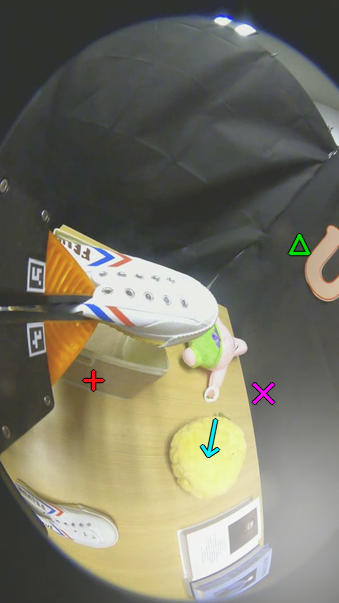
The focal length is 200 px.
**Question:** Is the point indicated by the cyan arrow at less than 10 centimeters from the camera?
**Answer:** No.

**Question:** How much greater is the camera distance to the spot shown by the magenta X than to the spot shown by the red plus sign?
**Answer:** Approximately 34.5 centimeters.

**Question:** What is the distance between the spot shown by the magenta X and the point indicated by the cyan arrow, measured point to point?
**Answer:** Approximately 50.1 centimeters.

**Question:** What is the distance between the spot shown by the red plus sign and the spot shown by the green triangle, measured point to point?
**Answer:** Approximately 99.9 centimeters.

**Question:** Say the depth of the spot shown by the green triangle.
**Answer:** Approximately 71.2 centimeters.

